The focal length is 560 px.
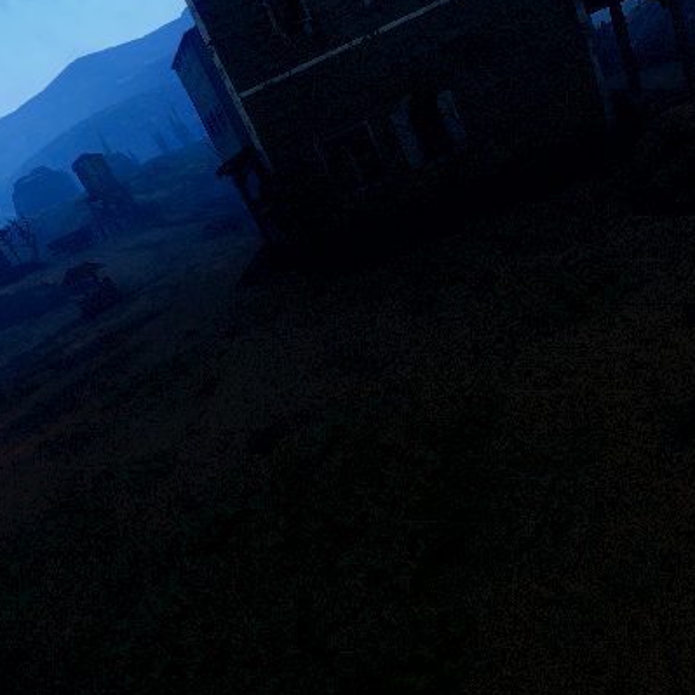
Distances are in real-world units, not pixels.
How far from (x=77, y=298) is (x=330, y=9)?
28.2 meters

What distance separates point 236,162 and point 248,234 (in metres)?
13.8

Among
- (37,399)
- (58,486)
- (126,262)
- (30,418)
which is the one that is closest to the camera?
(58,486)

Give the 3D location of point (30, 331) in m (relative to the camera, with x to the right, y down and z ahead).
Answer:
(-17.39, -1.10, 32.05)

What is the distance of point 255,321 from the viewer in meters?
14.1

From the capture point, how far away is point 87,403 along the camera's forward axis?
1446cm

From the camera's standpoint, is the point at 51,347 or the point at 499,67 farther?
the point at 51,347

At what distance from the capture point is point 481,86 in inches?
476

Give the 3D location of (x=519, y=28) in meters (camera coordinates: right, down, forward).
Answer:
(3.85, -7.12, 11.47)

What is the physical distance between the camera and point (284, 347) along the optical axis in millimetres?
11547

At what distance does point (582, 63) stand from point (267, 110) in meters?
7.36

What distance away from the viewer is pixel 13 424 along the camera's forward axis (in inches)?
623

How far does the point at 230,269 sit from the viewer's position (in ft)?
74.1

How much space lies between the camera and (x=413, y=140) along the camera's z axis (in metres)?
12.7

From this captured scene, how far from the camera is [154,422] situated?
1139 cm

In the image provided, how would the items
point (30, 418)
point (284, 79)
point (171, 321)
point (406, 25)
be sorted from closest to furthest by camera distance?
point (406, 25) < point (284, 79) < point (30, 418) < point (171, 321)

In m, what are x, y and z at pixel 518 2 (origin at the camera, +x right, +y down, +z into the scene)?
(3.76, -7.60, 11.25)

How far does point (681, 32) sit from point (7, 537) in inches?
636

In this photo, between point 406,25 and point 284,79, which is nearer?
point 406,25

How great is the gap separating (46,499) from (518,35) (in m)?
13.2

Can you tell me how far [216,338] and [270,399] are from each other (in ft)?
17.0

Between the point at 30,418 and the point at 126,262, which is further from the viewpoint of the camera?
the point at 126,262

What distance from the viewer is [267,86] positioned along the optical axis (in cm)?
1259
